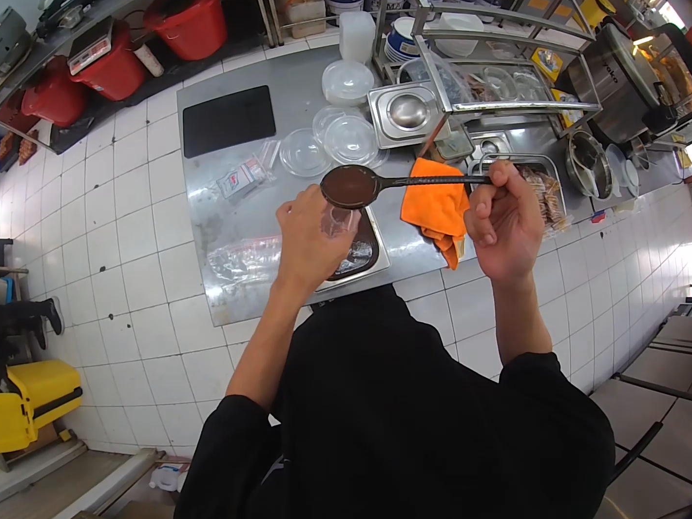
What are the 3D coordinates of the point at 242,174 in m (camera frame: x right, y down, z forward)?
(-0.241, -0.203, 0.659)

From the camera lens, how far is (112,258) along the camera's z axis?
1.472 meters

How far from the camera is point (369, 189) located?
255 millimetres

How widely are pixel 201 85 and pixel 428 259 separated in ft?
2.689

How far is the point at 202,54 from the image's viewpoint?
136.0cm

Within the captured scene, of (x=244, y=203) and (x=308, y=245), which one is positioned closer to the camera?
(x=308, y=245)

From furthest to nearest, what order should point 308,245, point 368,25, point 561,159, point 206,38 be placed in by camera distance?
point 206,38
point 561,159
point 368,25
point 308,245

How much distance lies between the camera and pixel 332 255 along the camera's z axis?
35.3 centimetres

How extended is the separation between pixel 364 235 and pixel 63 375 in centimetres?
228.9

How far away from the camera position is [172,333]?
4.774 feet

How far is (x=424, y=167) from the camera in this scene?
673mm

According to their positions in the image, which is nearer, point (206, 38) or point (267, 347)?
point (267, 347)

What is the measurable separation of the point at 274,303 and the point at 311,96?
59.6cm

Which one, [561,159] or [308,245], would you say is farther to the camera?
[561,159]

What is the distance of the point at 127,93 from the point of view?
137.4 centimetres

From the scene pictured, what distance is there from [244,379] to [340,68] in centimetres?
75.9

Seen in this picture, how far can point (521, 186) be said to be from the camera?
237mm

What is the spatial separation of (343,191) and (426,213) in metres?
0.465

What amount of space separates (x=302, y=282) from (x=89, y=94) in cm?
219.6

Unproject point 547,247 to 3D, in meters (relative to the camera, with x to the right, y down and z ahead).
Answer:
(1.360, -0.078, 1.671)

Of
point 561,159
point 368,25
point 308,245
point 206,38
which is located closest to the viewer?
point 308,245

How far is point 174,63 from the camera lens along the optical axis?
4.654ft

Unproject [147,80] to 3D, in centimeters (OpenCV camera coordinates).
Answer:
(-128.8, -122.6, 140.8)
